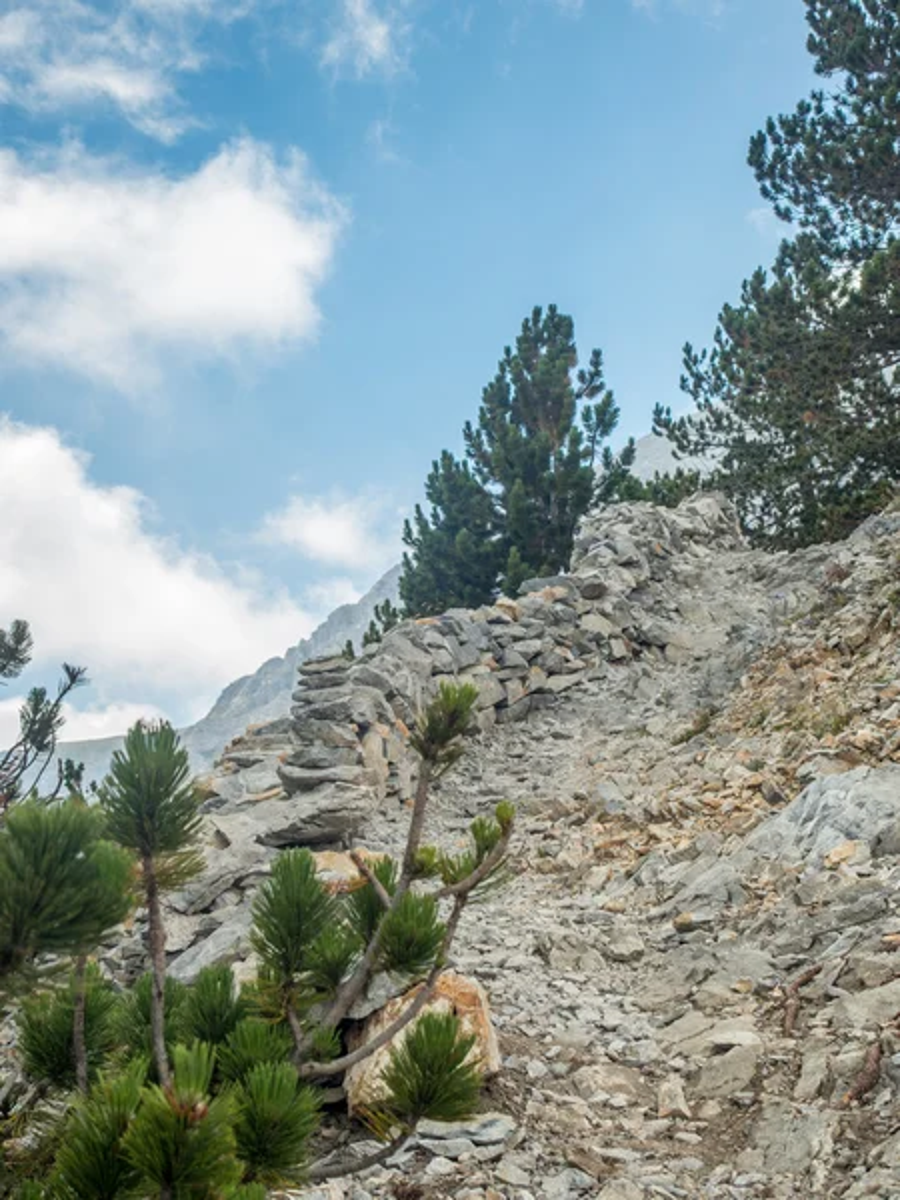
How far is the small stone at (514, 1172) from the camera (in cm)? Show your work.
Endpoints: (496, 1165), (530, 1184)
True span ≈ 15.4 cm
Apparent span = √((530 − 496)² + (1184 − 1165)²) = 39 px
Focal length ≈ 850 px
Distance = focal length × true span / apparent span = 850 × 15.4 / 39 = 335.6 cm
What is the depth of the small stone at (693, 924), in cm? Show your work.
Endpoints: (672, 925), (714, 918)
True span ≈ 29.3 cm
Apparent span = √((714 − 672)² + (925 − 918)²) = 43 px
Distance = focal length × true span / apparent span = 850 × 29.3 / 43 = 579.2 cm
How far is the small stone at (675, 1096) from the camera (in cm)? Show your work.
Endpoints: (673, 1073), (673, 1118)
True span ≈ 20.7 cm
Apparent span = 1118 − 1073 = 45 px
Distance = focal length × true span / apparent span = 850 × 20.7 / 45 = 391.0 cm
